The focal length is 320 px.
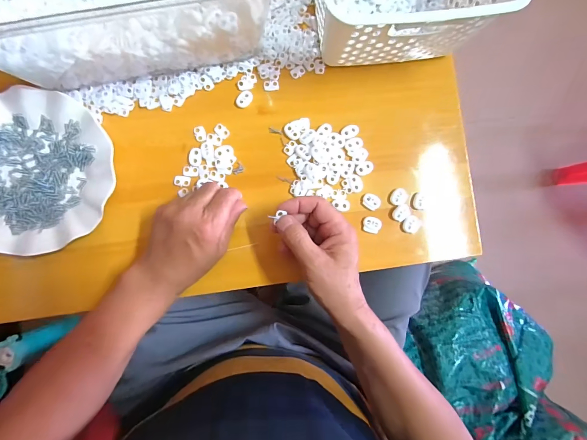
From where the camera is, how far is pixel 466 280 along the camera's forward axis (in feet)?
2.366

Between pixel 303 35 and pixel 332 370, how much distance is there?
43.7cm

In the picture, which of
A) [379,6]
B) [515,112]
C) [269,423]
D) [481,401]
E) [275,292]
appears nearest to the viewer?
[269,423]

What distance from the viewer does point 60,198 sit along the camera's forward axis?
366 mm

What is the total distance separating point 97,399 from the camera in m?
0.319

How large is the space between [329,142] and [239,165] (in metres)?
0.115

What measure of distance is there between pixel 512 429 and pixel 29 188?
927mm

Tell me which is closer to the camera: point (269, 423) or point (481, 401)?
point (269, 423)

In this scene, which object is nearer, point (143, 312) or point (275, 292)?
point (143, 312)

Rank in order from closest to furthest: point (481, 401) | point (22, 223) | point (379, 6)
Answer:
point (22, 223) < point (379, 6) < point (481, 401)

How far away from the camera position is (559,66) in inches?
42.46

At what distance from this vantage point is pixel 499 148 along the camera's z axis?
1341 millimetres

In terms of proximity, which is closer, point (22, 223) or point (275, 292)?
point (22, 223)

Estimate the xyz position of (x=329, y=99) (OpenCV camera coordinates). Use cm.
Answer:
(4.7, -15.6, 40.8)

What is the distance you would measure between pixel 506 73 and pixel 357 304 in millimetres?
1374

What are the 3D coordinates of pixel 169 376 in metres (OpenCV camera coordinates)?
(-0.166, 0.209, 0.422)

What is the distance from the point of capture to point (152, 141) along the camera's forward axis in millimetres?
386

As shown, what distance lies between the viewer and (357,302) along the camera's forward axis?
1.079 ft

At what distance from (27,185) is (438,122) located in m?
0.512

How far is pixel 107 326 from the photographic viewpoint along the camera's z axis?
1.018ft

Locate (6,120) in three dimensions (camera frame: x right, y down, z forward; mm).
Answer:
(-329, -114, 363)

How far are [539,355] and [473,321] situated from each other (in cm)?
14.5

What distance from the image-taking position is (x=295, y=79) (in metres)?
0.401
